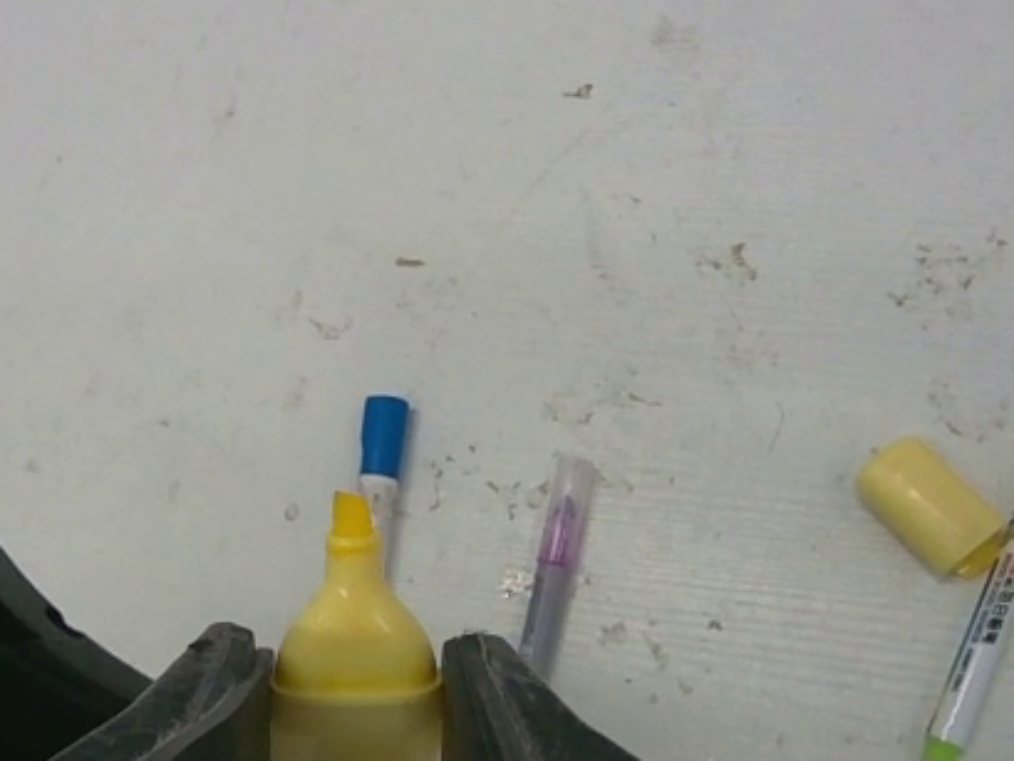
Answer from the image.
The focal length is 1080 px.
How much is the width of the yellow cap at 921,497? Use millimeters. Leave out the unit. 24
Tell me how long the yellow cap at 921,497 is, end to end. Use millimeters. Leave out the unit. 46
Depth to the yellow cap at 921,497, please. Use millimeters. Leave out the unit. 322
